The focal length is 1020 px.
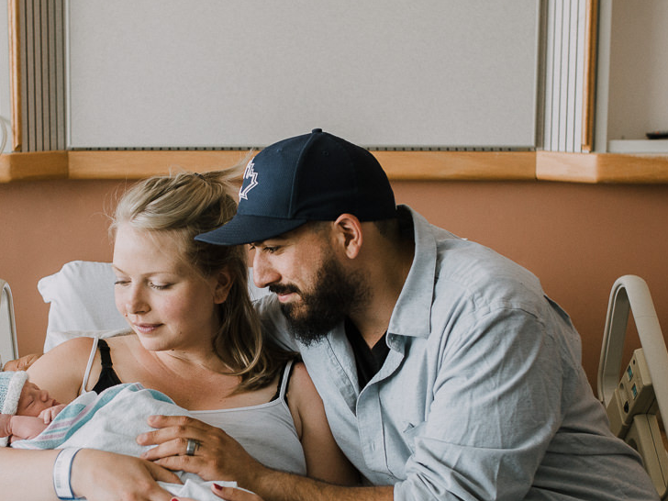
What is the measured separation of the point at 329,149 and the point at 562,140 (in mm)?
991

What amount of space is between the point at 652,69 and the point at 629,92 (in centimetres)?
7

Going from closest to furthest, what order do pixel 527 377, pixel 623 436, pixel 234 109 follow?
pixel 527 377 < pixel 623 436 < pixel 234 109

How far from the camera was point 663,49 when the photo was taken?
2.46 metres

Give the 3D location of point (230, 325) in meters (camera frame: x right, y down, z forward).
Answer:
(-0.18, 0.13, 1.76)

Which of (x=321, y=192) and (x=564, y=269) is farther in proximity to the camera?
(x=564, y=269)

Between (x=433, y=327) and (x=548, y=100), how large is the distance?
1.05m

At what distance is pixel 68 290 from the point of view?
79.9 inches

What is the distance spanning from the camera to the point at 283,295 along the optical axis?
159 cm

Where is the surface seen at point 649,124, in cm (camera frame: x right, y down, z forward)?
(73, -29, 248)

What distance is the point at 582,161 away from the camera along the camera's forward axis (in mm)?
2330

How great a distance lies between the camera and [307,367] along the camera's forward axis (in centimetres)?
171

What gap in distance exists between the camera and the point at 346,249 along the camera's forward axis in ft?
5.16

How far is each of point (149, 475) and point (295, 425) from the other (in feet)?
1.11

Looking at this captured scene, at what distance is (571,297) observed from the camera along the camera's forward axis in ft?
8.18

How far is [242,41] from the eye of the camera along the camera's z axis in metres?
2.35

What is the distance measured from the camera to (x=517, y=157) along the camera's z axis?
241cm

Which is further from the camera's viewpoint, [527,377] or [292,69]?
[292,69]

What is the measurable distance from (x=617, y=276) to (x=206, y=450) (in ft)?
4.50

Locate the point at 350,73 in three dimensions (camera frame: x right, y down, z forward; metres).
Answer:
(0.03, -0.40, 2.37)

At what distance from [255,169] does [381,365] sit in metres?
0.38

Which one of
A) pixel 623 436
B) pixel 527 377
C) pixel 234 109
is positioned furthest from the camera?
pixel 234 109
